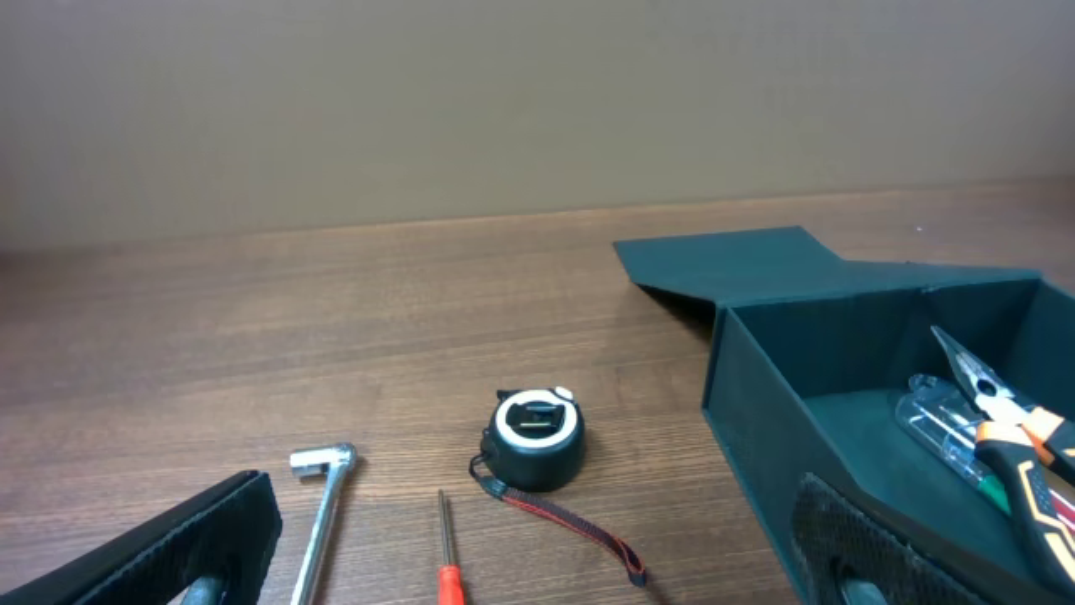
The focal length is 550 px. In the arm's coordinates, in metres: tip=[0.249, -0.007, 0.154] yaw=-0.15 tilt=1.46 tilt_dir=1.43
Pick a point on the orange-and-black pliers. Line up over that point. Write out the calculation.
Orange-and-black pliers: at (1025, 437)
Where the gripper would land: below the image
Gap right in the image ≈ 0.228 m
Gap up in the image ≈ 0.122 m
Image right, in the arm's axes = (cos(yaw), sin(yaw)) = (cos(-0.15), sin(-0.15)) = (0.989, -0.149)
Image up, in the arm's axes = (-sin(yaw), cos(yaw)) = (0.149, 0.989)
Move = gap right × image right + gap up × image up = 0.228 × (0.989, -0.149) + 0.122 × (0.149, 0.989) = (0.244, 0.087) m
Goal = tip + move = (0.249, -0.007) + (0.244, 0.087) = (0.493, 0.080) m
Length of the move = √(0.244² + 0.087²) = 0.259 m
Lined up before moving (within 0.02 m)? 0.259 ≥ 0.02, so no
